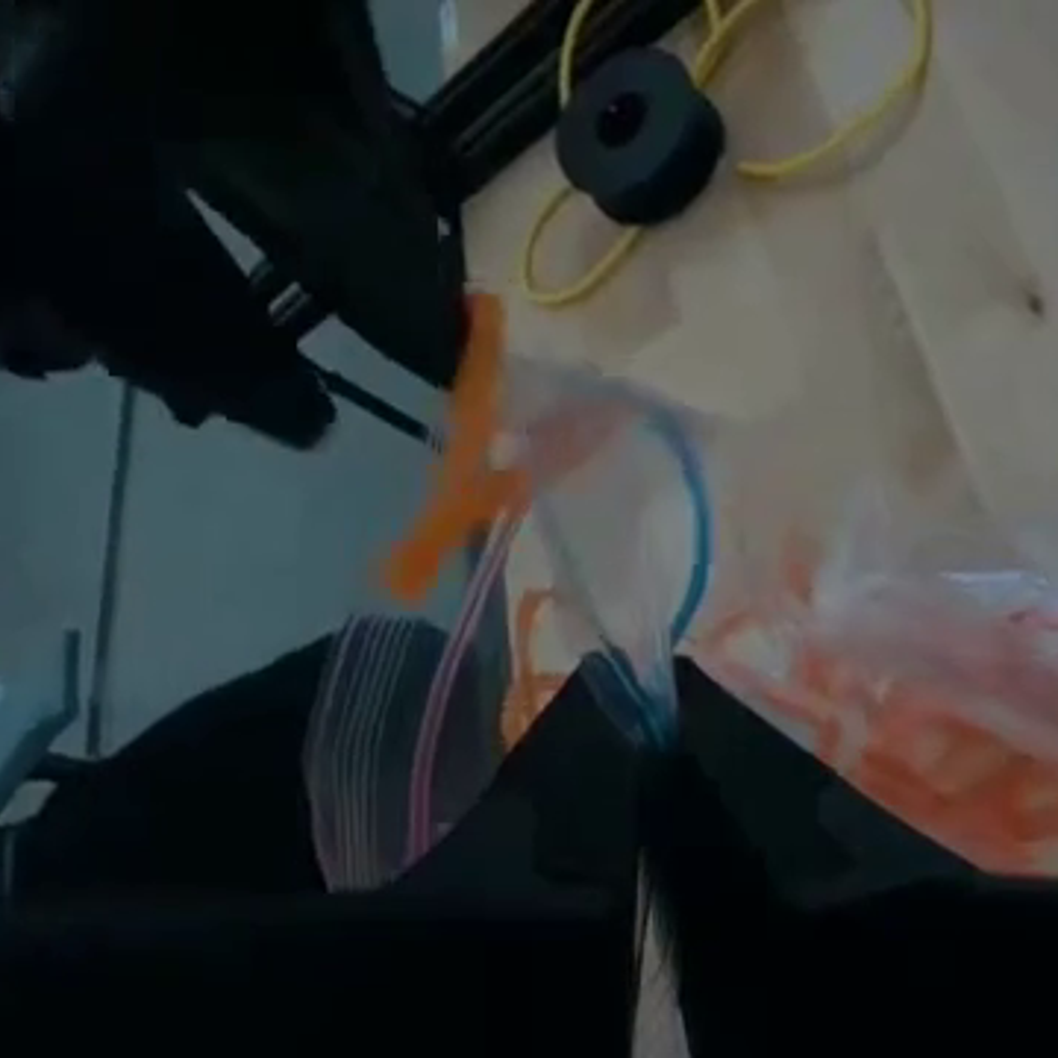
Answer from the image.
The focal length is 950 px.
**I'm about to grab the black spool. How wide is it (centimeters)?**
7 cm.

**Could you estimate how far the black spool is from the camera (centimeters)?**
41 cm.

